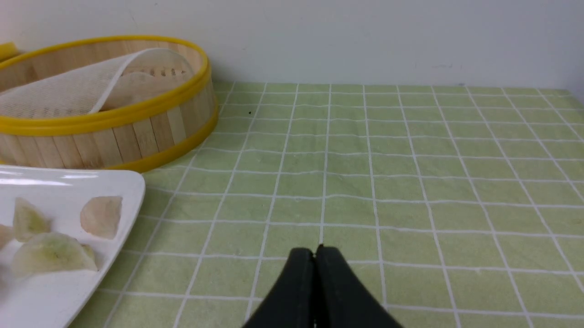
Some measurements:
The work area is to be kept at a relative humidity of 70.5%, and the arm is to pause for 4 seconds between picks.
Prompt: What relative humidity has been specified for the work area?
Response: 70.5%

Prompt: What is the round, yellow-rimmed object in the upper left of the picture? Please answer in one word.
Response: Basket

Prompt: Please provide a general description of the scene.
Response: A green surface marked with a grid of pale lines fills most of the view, with a light wall behind it. Several objects are grouped on the left side, while the rest of the surface is largely clear. The dark tip of a gripper is visible at the bottom edge.

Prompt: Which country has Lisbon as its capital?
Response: Portugal

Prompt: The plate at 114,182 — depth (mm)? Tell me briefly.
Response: Somewhere near 388mm.

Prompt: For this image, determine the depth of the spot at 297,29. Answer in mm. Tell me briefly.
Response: It's about 586mm away.

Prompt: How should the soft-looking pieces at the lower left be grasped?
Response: Gently, with light gripping pressure.

